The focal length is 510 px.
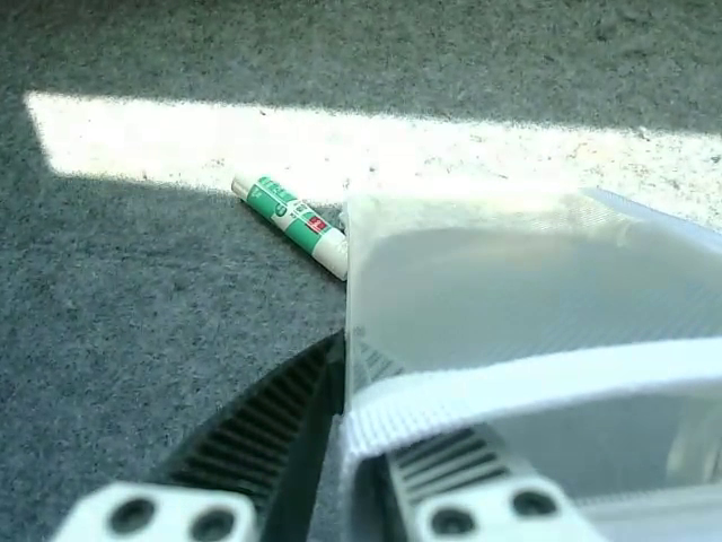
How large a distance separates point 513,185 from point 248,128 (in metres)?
0.154

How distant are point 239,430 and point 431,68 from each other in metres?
0.258

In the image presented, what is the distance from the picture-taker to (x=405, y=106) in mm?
294

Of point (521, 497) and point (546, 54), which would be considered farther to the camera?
point (546, 54)

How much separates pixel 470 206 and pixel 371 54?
109mm

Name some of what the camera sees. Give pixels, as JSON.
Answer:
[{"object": "pouch", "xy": [531, 306]}]

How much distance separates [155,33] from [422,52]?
6.39 inches

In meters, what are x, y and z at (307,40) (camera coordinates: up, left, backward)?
(0.137, 0.032, -0.305)

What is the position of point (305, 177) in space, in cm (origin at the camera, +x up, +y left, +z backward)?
(5.2, 3.1, -28.8)

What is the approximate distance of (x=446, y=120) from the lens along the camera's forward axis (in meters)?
0.291

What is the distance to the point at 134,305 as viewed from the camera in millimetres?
279

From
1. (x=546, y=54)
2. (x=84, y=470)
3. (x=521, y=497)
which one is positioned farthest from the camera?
(x=546, y=54)

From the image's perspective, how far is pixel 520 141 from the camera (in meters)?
0.287

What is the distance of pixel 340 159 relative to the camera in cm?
29.0

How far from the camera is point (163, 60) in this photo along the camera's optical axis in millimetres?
307

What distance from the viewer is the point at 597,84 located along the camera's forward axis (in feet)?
0.955

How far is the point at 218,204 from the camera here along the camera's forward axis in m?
0.288
